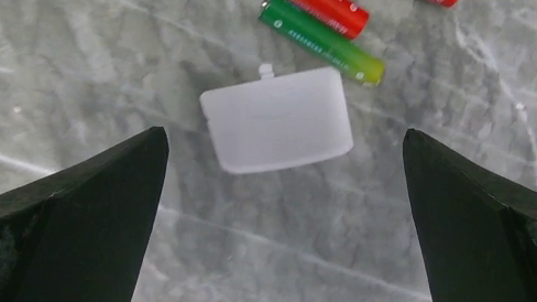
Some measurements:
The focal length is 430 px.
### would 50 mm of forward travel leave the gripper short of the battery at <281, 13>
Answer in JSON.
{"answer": false}

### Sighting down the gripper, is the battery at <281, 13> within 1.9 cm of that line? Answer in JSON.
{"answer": false}

